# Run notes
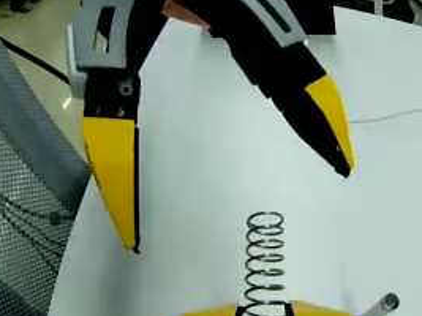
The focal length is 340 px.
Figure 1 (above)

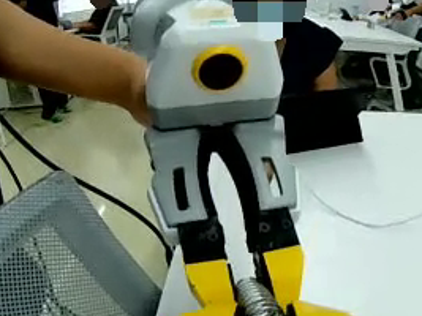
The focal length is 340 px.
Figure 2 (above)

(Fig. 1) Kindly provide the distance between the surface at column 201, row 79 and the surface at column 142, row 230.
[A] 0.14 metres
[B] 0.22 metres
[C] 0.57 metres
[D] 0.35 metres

[B] 0.22 metres

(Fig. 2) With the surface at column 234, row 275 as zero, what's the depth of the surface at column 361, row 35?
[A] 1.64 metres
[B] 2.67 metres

[A] 1.64 metres

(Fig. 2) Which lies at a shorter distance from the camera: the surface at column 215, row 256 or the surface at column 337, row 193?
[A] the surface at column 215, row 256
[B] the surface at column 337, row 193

[A] the surface at column 215, row 256

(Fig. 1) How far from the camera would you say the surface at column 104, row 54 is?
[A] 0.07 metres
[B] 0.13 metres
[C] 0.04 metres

[B] 0.13 metres

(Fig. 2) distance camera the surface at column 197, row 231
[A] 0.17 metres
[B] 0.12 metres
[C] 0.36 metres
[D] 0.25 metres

[A] 0.17 metres

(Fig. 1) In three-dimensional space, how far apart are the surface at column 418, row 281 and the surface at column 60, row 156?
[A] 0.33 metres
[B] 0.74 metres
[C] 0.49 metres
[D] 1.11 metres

[A] 0.33 metres

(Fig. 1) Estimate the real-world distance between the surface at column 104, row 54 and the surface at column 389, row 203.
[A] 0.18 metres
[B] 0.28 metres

[B] 0.28 metres

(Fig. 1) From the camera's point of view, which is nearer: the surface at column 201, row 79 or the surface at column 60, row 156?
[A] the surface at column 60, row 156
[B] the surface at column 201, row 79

[A] the surface at column 60, row 156

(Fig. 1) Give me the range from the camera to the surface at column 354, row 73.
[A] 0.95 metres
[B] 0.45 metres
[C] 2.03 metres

[B] 0.45 metres

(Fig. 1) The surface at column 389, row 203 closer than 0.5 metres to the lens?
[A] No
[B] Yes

[B] Yes

